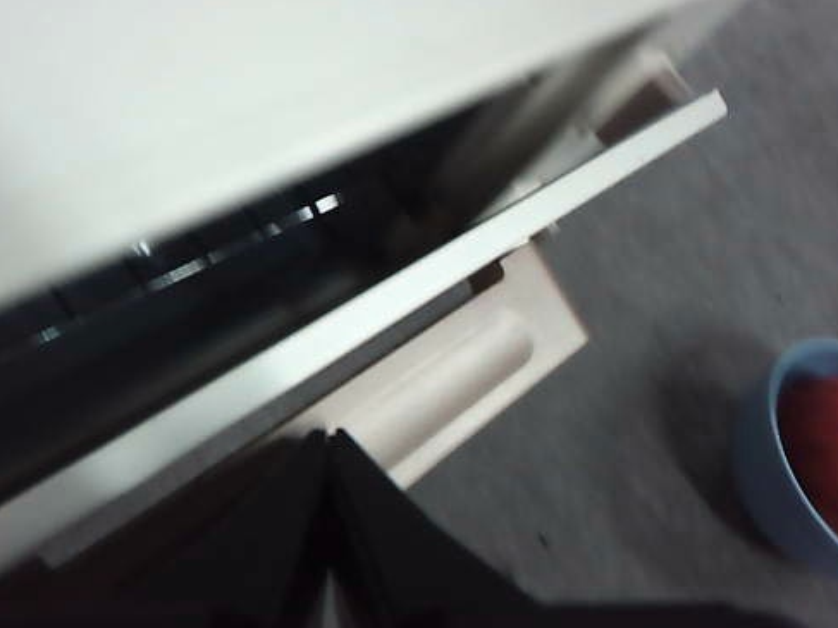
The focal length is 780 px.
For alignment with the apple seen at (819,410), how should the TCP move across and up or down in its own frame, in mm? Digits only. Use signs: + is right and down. [234, 109]
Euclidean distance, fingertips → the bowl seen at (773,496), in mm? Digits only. 322
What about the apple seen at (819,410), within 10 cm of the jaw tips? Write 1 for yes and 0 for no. 0
